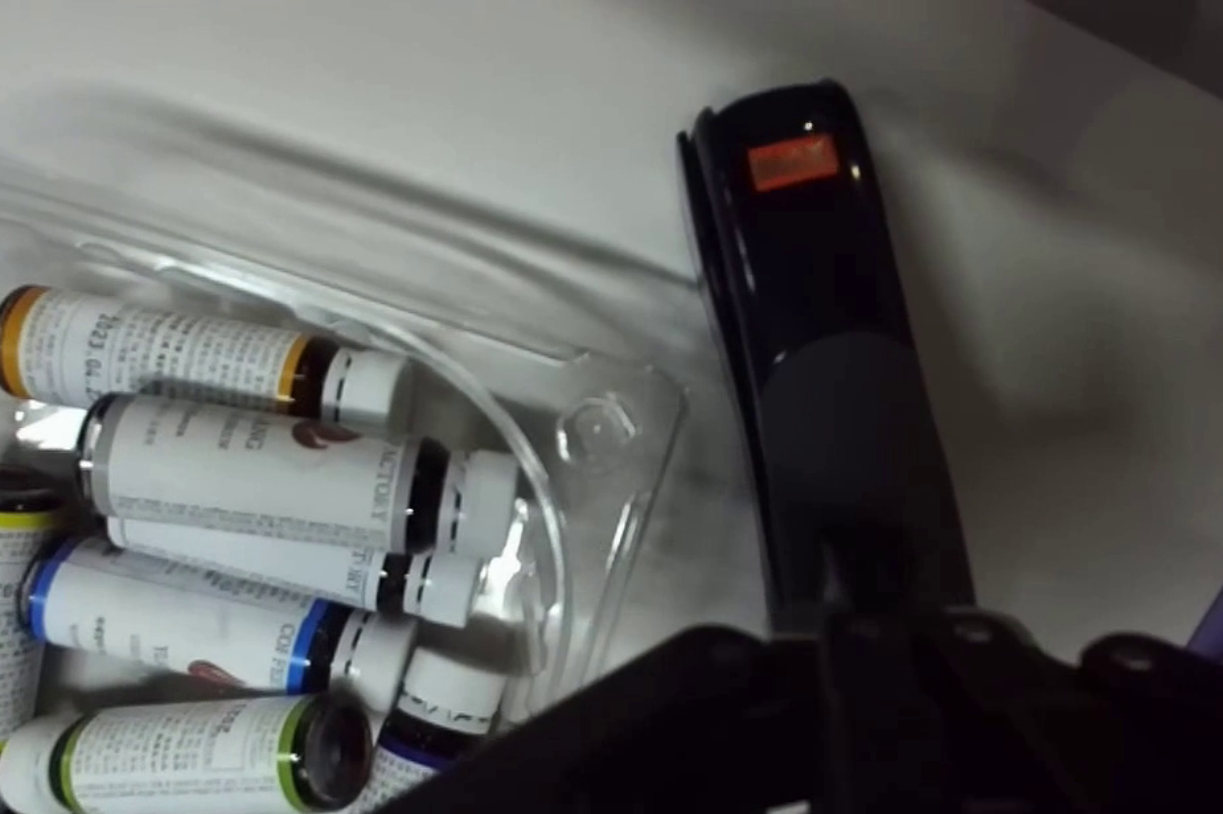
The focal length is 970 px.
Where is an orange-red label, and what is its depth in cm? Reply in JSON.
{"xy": [800, 160], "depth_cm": 17.0}
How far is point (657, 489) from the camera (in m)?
0.23
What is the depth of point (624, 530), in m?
0.23
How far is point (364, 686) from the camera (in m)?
0.21
